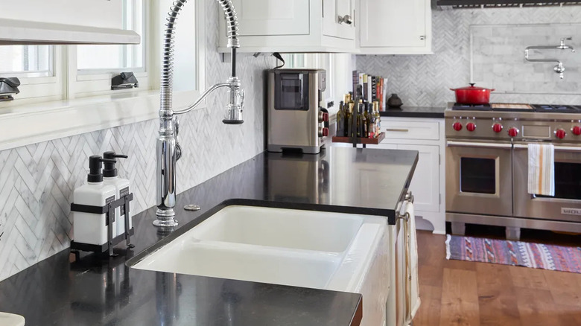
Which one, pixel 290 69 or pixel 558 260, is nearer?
pixel 290 69

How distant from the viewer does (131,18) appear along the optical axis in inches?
77.2

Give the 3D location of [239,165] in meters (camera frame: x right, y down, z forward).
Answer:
(-0.22, 0.01, 2.55)

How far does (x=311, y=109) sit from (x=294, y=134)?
0.49 feet

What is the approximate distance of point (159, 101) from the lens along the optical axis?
180cm

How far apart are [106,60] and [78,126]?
489mm

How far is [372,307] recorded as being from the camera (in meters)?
1.48

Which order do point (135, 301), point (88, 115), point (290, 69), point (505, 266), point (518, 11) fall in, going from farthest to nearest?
point (518, 11), point (505, 266), point (290, 69), point (88, 115), point (135, 301)

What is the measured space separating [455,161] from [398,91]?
1032 mm

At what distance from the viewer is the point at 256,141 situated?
2791mm

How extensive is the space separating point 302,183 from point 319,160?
528 millimetres

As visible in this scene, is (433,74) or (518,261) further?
(433,74)

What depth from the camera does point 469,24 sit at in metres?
5.09

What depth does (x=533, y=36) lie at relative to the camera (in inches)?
195

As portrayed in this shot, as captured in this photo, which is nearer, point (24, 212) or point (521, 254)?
point (24, 212)

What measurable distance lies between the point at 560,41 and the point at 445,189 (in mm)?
1573

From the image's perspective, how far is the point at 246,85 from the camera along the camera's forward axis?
2617 millimetres

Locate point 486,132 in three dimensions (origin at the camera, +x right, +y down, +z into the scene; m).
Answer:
(1.45, -0.22, 4.46)

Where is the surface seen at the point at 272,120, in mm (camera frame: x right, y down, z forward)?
(-86, -198, 2838)

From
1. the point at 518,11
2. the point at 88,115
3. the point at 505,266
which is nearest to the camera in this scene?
the point at 88,115

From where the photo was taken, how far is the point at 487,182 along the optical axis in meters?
4.52

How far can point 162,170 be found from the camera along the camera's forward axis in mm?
1630

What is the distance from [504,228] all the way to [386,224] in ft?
11.0
